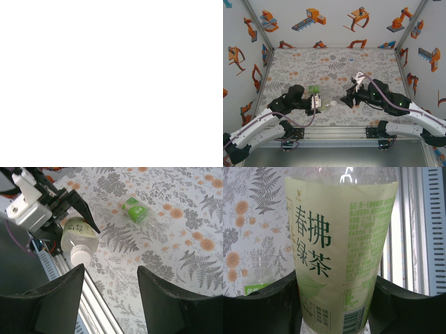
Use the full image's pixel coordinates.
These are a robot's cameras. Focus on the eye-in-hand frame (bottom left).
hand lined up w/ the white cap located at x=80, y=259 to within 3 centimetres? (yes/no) no
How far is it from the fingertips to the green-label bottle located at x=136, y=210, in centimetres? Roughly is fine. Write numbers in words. thirty-six centimetres
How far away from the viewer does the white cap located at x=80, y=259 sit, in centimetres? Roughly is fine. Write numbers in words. nineteen centimetres
